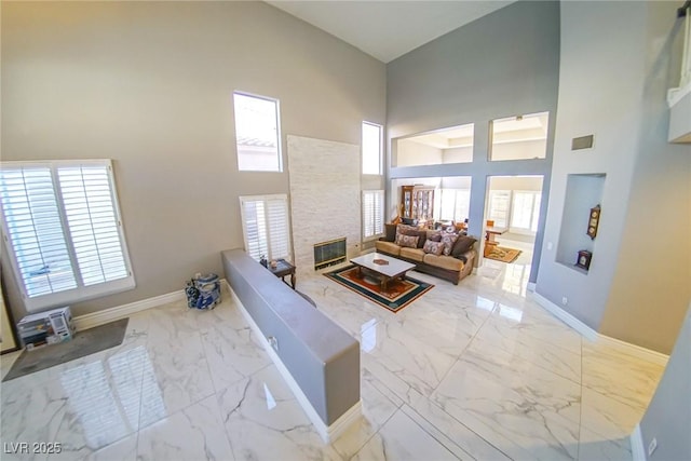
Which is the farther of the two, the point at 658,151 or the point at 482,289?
the point at 482,289

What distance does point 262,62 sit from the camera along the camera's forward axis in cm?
395

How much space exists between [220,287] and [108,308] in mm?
1372

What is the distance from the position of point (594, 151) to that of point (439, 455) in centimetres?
372

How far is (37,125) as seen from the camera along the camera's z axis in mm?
2533

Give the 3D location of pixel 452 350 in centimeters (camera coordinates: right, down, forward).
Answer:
(128, 142, 268)

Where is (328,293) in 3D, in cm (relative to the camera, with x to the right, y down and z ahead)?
(-31, 115, 415)

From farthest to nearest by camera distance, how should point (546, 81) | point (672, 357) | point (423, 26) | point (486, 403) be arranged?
point (423, 26) > point (546, 81) > point (486, 403) > point (672, 357)

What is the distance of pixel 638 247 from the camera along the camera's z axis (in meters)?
2.43

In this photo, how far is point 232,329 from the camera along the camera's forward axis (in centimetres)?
295

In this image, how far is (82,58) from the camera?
2676mm

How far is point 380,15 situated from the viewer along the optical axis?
430 centimetres

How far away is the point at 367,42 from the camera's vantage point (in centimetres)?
512

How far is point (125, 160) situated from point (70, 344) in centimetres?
235

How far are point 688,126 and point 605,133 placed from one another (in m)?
0.94

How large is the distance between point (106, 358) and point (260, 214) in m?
2.65

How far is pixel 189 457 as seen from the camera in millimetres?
1580

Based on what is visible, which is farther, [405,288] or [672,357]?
[405,288]

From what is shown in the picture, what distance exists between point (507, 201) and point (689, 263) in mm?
6402

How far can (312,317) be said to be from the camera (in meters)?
2.03

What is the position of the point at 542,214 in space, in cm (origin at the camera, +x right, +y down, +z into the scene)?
(349, -29, 399)

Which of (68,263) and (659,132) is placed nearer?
(659,132)

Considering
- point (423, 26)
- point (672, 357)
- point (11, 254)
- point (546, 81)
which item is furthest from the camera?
point (423, 26)
